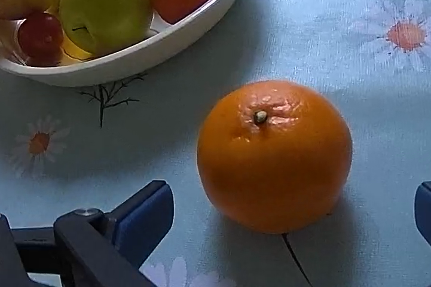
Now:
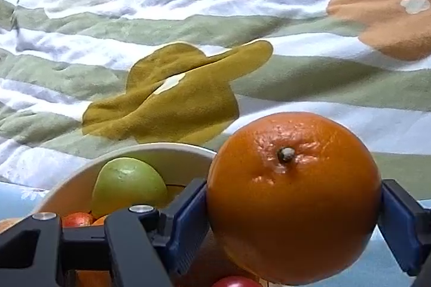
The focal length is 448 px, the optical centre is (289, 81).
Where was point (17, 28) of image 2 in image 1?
out of view
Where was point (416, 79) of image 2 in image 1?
out of view
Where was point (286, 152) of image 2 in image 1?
moved
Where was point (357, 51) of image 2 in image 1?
out of view
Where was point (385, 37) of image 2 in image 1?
out of view
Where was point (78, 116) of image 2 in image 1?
out of view
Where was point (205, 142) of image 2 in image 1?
out of view
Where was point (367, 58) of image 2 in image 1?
out of view
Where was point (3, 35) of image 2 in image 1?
out of view
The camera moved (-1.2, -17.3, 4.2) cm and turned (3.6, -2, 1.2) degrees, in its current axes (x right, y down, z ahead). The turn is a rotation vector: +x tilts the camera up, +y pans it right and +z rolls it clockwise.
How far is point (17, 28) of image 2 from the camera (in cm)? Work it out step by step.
Same point in image 1: out of view, so can't triangulate
Estimated depth ≈ 87.6 cm
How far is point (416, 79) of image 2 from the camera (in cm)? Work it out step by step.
Same point in image 1: out of view, so can't triangulate
Estimated depth ≈ 59.6 cm
